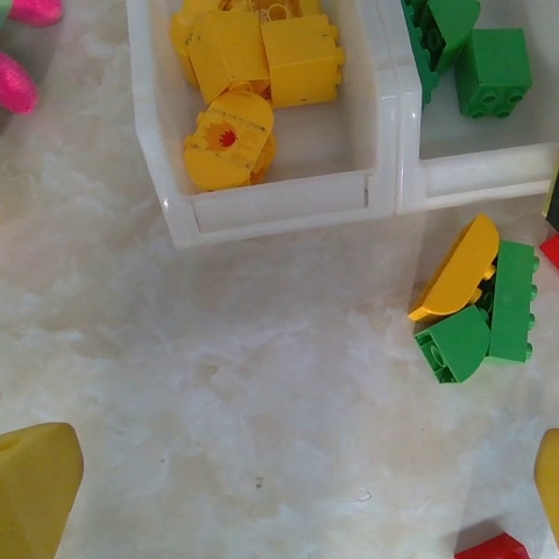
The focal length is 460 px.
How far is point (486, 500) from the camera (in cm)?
24.5
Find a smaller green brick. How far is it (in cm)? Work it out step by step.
Pixel: (492, 69)
Opposite edges: (491, 30), (495, 116)
Size in the image = √((495 - 491)² + (116 - 30)²) = 86 px
True size ≈ 4.9 cm
Distance from the camera = focal length · true size / size in the image = 460 · 4.9 / 86 = 26.2 cm
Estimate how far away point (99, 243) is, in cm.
27.4
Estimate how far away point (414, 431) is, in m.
0.25
